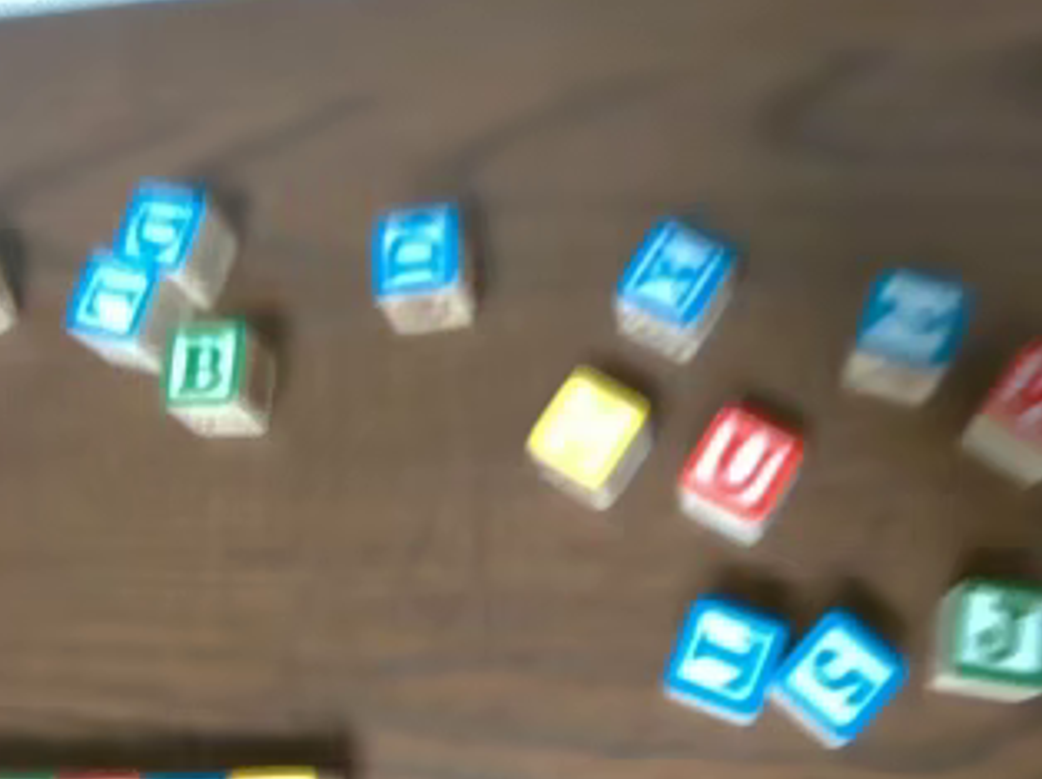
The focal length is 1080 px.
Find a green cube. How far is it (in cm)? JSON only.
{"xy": [1000, 614], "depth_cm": 32.8}
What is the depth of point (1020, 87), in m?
0.403
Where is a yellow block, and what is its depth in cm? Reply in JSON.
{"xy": [595, 422], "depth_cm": 36.0}
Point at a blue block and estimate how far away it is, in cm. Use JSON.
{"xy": [728, 654], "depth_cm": 33.7}
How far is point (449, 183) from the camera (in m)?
0.425
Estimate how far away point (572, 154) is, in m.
0.421
